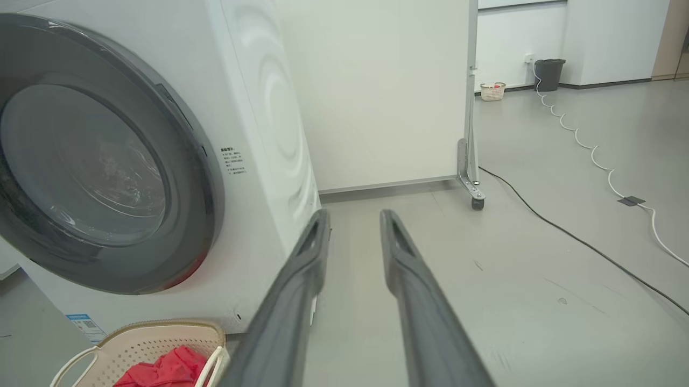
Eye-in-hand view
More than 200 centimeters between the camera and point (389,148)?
no
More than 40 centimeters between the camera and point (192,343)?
yes
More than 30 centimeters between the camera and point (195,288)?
yes
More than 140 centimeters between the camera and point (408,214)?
no
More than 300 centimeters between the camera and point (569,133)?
no
